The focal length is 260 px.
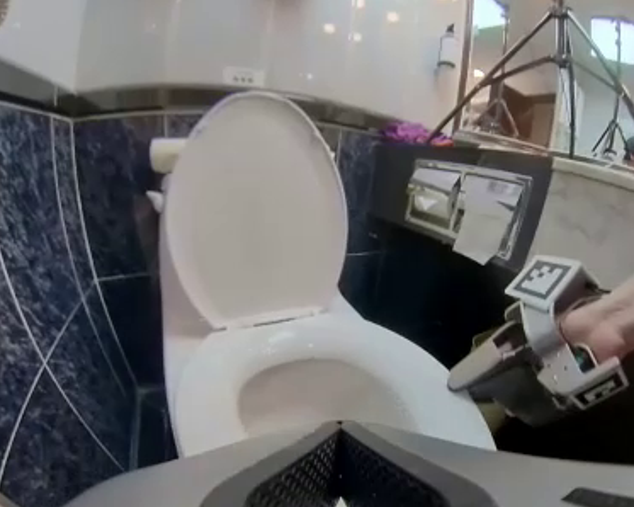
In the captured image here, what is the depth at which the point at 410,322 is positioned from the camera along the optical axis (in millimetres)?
1159

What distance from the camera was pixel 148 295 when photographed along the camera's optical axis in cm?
66.6

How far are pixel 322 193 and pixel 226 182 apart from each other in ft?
0.621

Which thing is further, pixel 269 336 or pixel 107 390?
pixel 107 390

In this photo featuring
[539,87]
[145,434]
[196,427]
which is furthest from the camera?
[539,87]

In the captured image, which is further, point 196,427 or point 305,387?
point 305,387

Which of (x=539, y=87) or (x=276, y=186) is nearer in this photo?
(x=276, y=186)

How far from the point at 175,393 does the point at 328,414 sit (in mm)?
307

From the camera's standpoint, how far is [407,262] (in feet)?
3.335

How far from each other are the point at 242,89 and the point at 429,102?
616 millimetres

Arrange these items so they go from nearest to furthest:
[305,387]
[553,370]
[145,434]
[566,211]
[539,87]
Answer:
[553,370] → [566,211] → [305,387] → [145,434] → [539,87]

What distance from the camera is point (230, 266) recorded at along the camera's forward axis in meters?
0.478

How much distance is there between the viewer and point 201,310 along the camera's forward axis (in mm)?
452

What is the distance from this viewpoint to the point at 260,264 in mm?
502

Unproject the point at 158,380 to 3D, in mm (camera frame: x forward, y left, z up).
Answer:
(751, 556, -419)

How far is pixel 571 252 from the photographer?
320 mm

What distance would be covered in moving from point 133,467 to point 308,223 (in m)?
0.794

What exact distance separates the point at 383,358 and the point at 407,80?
0.841m

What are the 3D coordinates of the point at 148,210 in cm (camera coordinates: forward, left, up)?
(60.2, 42.5, 11.9)

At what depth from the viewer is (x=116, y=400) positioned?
0.531m

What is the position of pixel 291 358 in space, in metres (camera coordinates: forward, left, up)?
(0.453, 0.050, -0.194)

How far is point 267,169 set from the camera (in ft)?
1.614

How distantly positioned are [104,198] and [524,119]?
4.578ft
